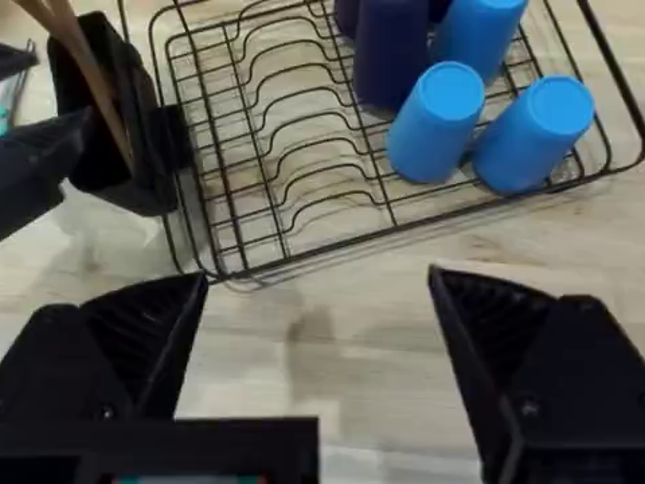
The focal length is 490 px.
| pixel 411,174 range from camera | 464 mm. |
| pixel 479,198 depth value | 491 mm. |
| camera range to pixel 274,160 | 500 mm. |
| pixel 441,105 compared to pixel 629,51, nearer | Pixel 441,105. |
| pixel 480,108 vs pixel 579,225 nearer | Pixel 480,108. |
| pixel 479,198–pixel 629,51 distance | 236 mm. |
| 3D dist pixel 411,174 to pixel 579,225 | 175 mm. |
